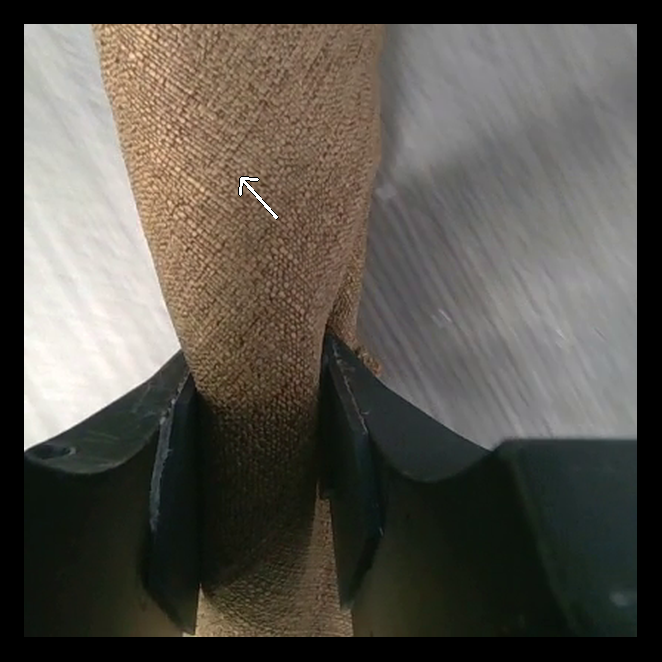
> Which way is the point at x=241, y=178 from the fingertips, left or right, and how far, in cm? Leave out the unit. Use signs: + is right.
-0.4
